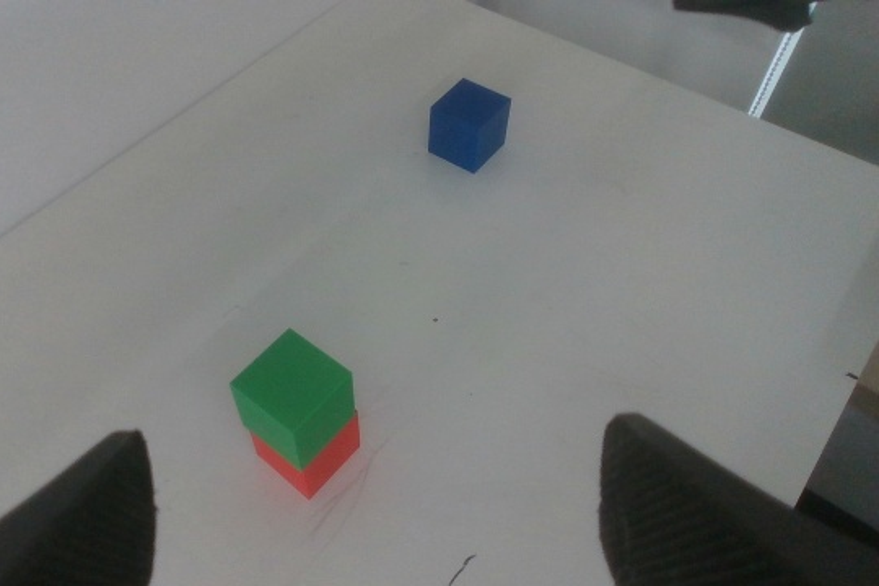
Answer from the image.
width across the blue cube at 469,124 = 0.073 m
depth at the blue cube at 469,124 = 0.632 m
